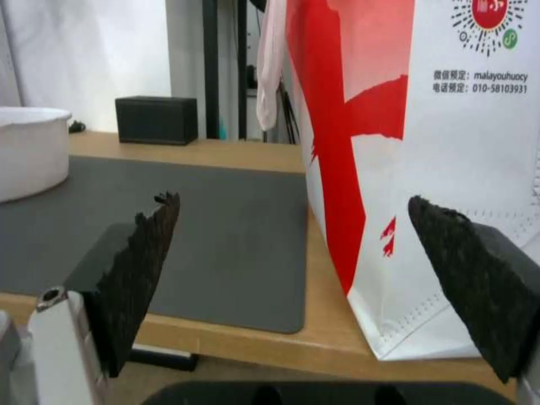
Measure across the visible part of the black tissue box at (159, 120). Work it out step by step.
True size: about 23.1 cm
Edge pixels: (117, 118), (197, 122)
Size in pixels = sqrt((197 - 117)^2 + (122 - 118)^2) = 80 px
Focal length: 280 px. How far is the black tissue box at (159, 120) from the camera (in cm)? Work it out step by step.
Distance = focal length * true size / size in pixels = 280 * 23.1 / 80 = 80.8 cm
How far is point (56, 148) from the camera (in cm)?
47.9
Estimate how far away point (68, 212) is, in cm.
42.4
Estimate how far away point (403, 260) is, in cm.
22.0
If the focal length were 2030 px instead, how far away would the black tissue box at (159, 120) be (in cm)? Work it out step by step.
Distance = focal length * true size / size in pixels = 2030 * 23.1 / 80 = 586.2 cm
